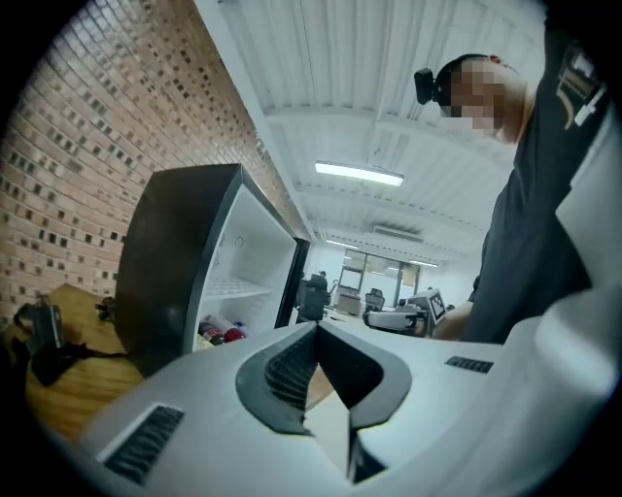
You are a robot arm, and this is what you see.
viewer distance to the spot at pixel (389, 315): 25.5 cm
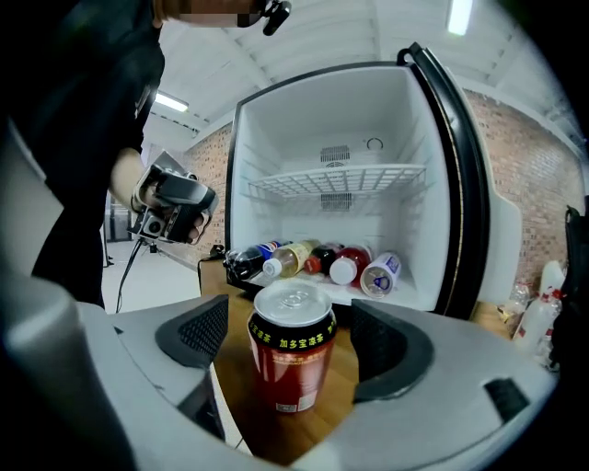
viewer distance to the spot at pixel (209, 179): 201.1 cm
